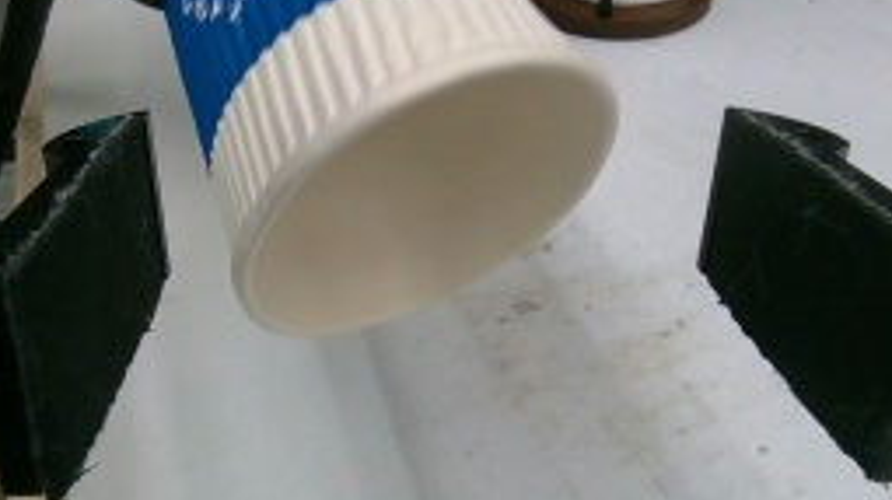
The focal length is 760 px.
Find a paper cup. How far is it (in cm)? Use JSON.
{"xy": [404, 103], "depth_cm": 9.9}
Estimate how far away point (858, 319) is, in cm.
7.5
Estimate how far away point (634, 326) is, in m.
0.25
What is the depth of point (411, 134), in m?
0.11
